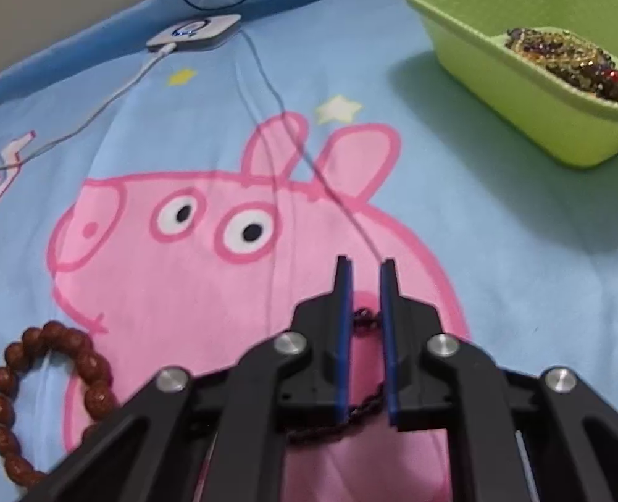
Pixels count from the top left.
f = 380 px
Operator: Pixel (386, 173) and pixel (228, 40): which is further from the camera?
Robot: That's pixel (228, 40).
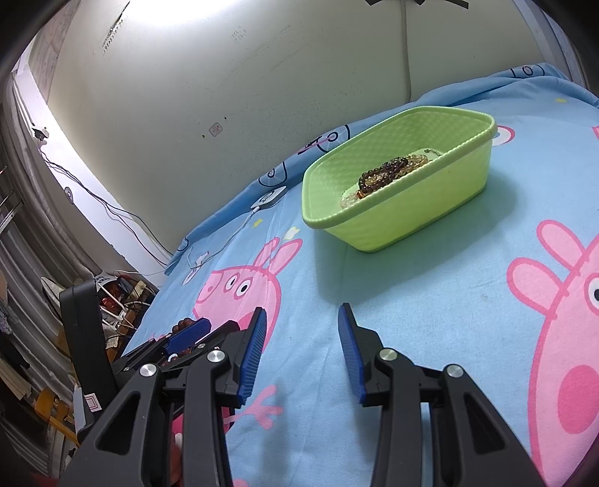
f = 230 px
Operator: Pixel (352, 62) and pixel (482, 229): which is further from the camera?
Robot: That's pixel (352, 62).
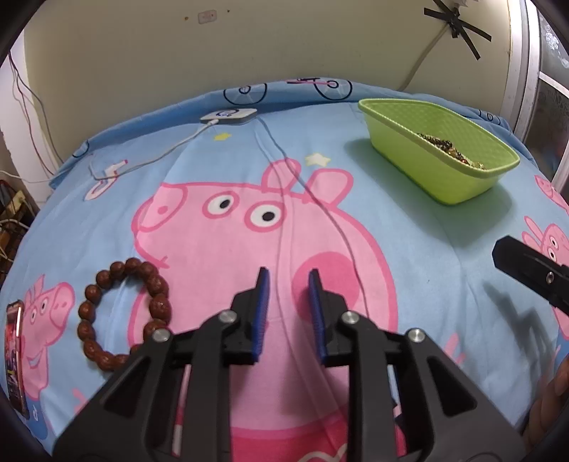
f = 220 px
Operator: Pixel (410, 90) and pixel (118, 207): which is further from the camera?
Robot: That's pixel (410, 90).
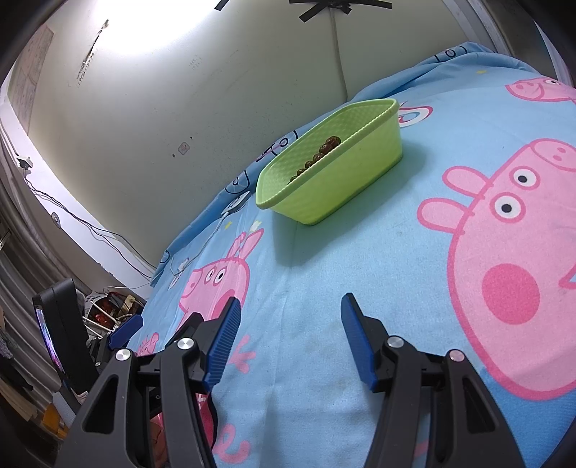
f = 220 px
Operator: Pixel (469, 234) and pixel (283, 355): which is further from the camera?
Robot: That's pixel (283, 355).
